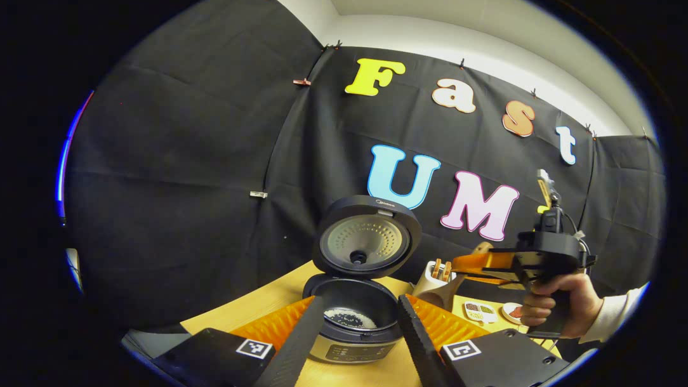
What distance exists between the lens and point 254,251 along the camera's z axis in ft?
3.416

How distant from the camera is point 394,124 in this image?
964 millimetres

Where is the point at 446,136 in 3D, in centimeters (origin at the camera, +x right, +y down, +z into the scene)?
(49.1, -33.0, 88.4)

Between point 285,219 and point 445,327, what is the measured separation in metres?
1.074

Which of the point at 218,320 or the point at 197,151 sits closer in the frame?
the point at 218,320

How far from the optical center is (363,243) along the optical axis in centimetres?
46.7

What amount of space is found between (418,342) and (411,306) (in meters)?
0.043

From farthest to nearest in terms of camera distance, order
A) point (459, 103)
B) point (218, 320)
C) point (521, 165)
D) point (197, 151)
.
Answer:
point (459, 103), point (521, 165), point (197, 151), point (218, 320)

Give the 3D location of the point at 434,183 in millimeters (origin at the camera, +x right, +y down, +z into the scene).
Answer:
(422, -57, 902)

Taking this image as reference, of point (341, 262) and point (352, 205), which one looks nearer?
point (352, 205)

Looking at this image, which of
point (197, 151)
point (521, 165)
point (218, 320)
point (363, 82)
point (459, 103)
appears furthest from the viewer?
point (363, 82)

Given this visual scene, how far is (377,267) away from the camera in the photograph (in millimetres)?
480

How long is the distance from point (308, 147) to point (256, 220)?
52.4cm

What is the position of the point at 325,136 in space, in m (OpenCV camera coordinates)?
(-0.103, -0.339, 1.044)

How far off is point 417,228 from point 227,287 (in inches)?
41.18

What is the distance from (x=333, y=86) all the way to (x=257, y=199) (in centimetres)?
83.6

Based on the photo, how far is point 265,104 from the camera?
0.893 m

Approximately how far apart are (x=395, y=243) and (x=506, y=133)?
929 millimetres

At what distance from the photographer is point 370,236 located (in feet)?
1.489

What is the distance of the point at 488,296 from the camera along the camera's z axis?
749 millimetres

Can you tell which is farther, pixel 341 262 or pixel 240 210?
pixel 240 210

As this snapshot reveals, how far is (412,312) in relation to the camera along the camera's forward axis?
0.345ft

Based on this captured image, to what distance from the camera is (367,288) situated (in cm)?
46.4
